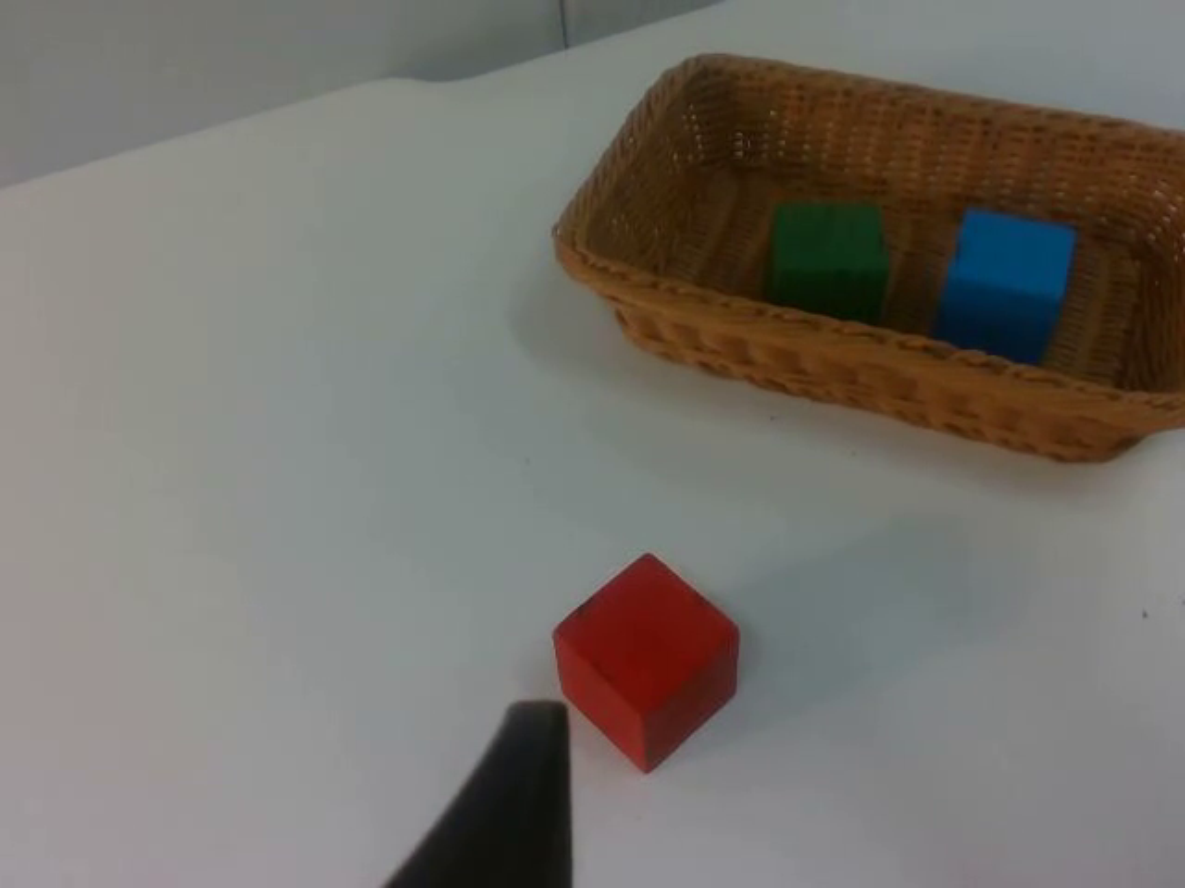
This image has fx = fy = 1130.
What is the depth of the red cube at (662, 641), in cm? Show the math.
Real size ≈ 6.3 cm
Edge pixels: (588, 716), (705, 600)
Size in the image = √((705 - 588)² + (716 - 600)²) = 165 px
Distance = focal length × real size / size in the image = 1130 × 6.3 / 165 = 43.1 cm
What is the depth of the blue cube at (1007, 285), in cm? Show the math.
Real size ≈ 4.8 cm
Edge pixels: (948, 271), (1061, 299)
Size in the image = √((1061 - 948)² + (299 - 271)²) = 116 px
Distance = focal length × real size / size in the image = 1130 × 4.8 / 116 = 46.8 cm
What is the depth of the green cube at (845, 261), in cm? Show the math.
Real size ≈ 5.3 cm
Edge pixels: (770, 253), (890, 266)
Size in the image = √((890 - 770)² + (266 - 253)²) = 121 px
Distance = focal length × real size / size in the image = 1130 × 5.3 / 121 = 49.5 cm
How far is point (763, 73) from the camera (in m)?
0.606
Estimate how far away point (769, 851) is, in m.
0.401
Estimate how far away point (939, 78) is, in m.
0.711
